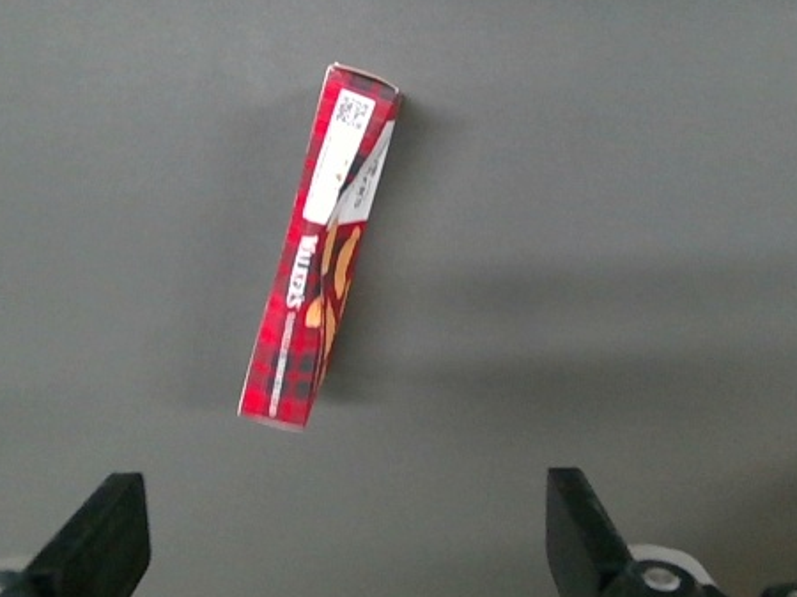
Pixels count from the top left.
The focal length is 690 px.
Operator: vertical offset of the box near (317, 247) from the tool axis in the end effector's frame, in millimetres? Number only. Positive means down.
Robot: -19
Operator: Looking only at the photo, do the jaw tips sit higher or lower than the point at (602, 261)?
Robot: lower
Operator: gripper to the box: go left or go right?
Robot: left
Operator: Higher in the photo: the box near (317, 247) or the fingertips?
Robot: the box near (317, 247)
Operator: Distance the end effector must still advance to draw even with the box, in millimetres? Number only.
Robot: 230
